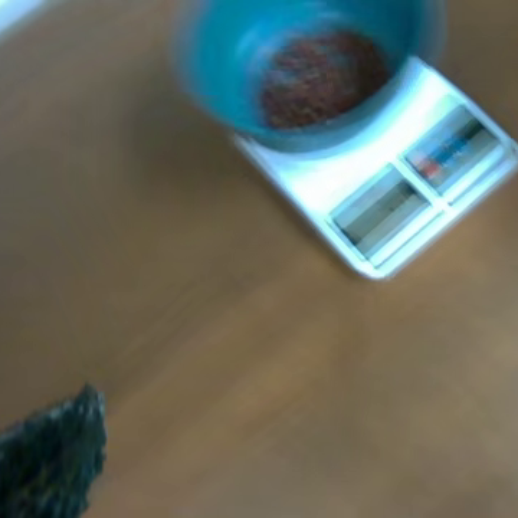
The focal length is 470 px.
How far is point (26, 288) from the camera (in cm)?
38.9
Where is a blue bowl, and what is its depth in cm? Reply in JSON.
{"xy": [232, 30], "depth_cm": 35.7}
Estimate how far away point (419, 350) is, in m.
0.330
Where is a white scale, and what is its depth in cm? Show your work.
Location: (386, 189)
Edge pixels: (306, 218), (451, 84)
Apparent size = √((451 − 306)² + (218 − 84)²) = 197 px
True size ≈ 15.4 cm
Distance from the camera = focal length × true size ÷ apparent size = 470 × 15.4 ÷ 197 = 36.7 cm
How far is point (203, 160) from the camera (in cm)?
40.0
